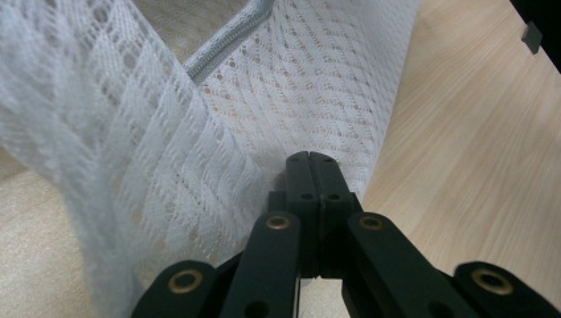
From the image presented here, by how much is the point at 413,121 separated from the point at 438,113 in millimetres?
26

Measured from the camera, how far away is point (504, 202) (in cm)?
17.7

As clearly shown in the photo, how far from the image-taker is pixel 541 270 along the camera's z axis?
0.565 ft

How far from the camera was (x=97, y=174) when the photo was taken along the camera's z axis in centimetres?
7.3

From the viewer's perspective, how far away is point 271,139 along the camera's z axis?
101 millimetres

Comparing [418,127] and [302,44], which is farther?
[418,127]

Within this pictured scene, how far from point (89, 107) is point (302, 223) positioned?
0.209 ft

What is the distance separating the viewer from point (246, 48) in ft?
0.342

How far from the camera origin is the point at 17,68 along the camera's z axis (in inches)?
2.71

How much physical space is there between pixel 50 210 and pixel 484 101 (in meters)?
0.248

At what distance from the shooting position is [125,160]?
0.254 feet

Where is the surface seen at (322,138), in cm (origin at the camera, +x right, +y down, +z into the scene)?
(1.6, -0.8, 11.3)

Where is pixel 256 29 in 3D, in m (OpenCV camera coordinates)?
(-0.010, -0.053, 0.117)

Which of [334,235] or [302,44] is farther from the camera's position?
[302,44]

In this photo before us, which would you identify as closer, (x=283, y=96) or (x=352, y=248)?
(x=352, y=248)

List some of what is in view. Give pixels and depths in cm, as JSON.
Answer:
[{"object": "grey zipper", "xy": [225, 45], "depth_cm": 11.6}, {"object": "laundry bag", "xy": [119, 133], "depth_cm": 7.7}]

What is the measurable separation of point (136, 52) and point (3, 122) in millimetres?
36

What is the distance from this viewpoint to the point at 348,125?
12.2 centimetres
